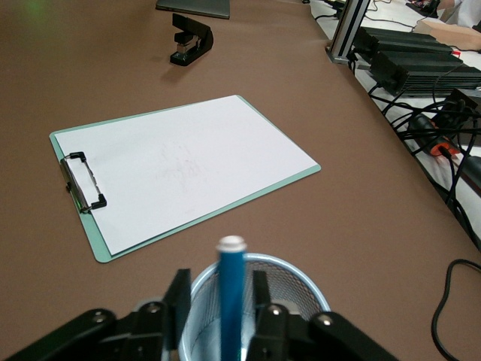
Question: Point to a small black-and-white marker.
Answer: no small black-and-white marker in view

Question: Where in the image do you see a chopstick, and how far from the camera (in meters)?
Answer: chopstick not found

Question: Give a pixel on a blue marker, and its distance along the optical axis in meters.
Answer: 231,301, 0.144 m

